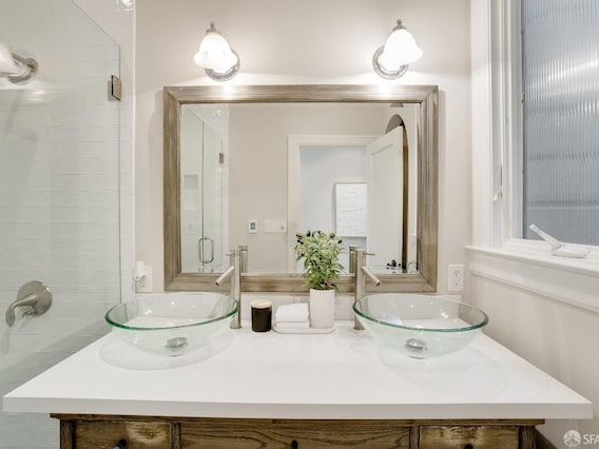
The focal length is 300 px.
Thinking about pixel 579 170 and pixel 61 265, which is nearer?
pixel 579 170

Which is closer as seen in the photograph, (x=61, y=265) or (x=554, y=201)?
(x=554, y=201)

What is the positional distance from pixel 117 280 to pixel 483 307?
153cm

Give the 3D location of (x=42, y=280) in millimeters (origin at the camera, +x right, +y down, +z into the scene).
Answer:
(-1022, 224, 1182)

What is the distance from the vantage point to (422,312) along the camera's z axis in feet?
3.89

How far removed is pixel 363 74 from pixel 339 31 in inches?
8.3

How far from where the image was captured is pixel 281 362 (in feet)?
3.00

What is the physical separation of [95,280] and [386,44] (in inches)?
60.9

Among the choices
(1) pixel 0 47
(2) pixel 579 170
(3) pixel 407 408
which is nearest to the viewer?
(3) pixel 407 408

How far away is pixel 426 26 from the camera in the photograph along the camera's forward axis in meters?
1.28

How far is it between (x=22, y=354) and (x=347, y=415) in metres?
1.24

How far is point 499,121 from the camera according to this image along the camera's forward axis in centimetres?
118

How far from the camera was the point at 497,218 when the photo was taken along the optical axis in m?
1.20

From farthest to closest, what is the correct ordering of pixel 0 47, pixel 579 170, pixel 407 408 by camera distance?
pixel 0 47 → pixel 579 170 → pixel 407 408

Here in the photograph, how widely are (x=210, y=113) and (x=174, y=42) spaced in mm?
336

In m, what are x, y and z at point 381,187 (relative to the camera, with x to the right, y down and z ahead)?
(0.35, -0.16, 1.28)

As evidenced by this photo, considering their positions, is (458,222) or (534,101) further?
(458,222)

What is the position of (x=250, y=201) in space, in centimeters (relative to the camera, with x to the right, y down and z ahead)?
(-21, -10, 130)

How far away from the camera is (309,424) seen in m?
0.74

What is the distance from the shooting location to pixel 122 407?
2.37 feet

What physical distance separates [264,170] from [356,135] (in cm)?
42

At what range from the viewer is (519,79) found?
1.15 meters

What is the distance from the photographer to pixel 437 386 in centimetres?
78
